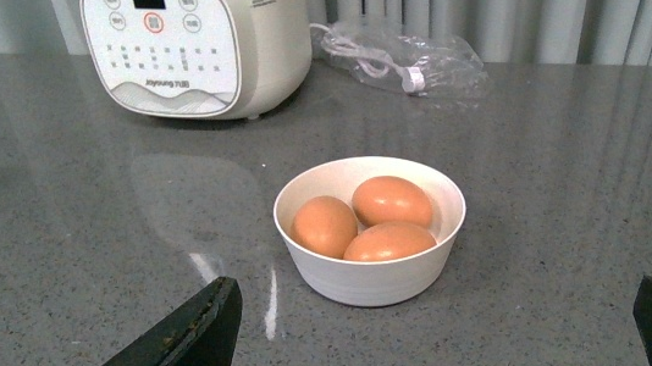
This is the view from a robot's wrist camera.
The straight-line distance between the gripper tips and the white bowl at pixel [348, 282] is 17.5 centimetres.
The straight-line distance between the gripper tips and the top egg at pixel [386, 199] is 22.2 centimetres.
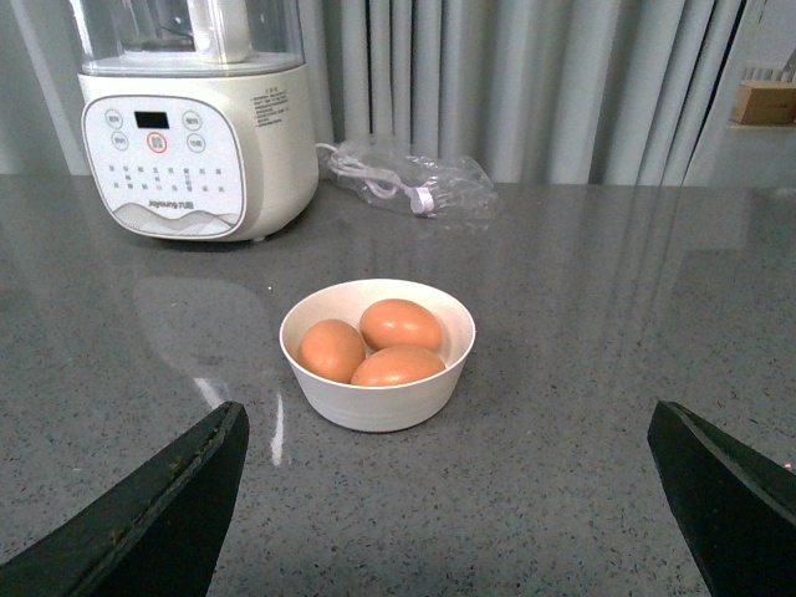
The straight-line distance between the gripper tips and the white bowl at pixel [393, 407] is 17.2 centimetres.
The straight-line distance between the gripper tips and the top egg at pixel [393, 322] is 22.2 centimetres.
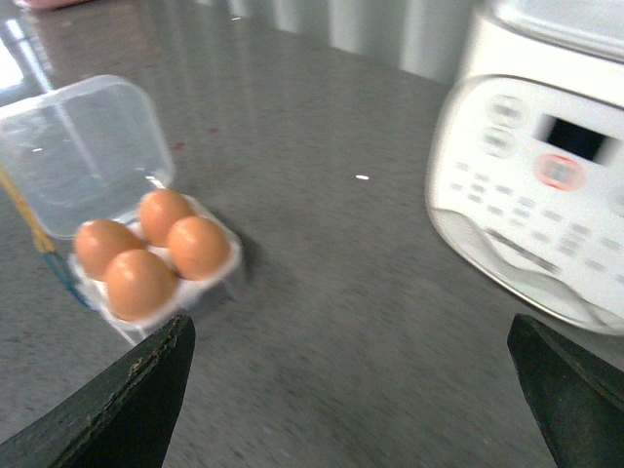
The straight-line distance between the gripper tips and the top egg at pixel [163, 207] is 22.3 centimetres.
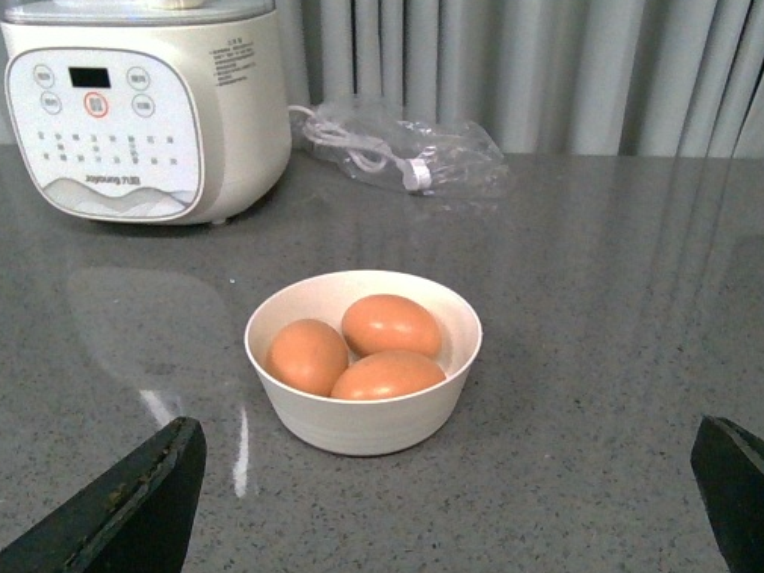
The straight-line distance between the gripper tips and the top egg at pixel [378, 322] is 22.3 centimetres.
